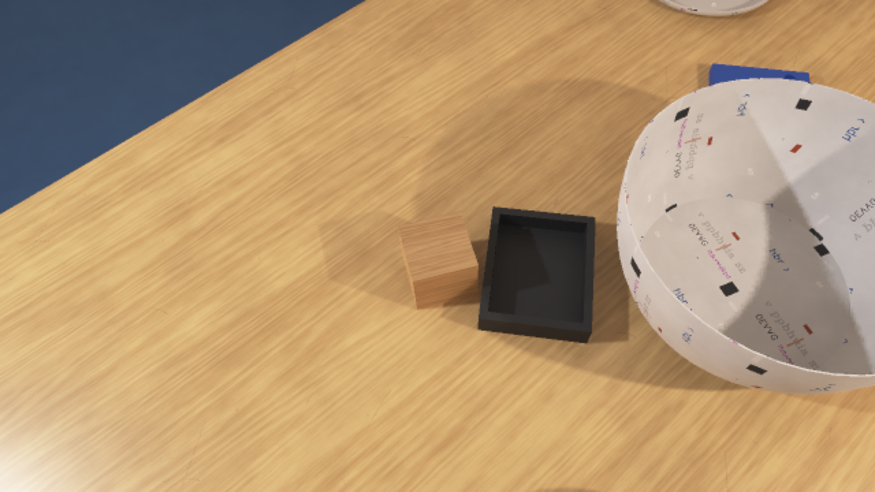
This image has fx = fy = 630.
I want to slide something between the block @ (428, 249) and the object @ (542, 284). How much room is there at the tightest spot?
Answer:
0.4 cm
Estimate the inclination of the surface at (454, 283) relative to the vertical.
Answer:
0°
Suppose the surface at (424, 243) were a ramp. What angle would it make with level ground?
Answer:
0°
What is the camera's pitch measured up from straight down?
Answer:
30°
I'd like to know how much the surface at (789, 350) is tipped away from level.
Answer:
0°
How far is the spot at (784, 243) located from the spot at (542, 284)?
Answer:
21.3 cm
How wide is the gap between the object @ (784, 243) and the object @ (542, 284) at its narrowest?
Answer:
2.3 cm
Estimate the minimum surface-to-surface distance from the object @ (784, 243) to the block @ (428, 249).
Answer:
10.6 cm
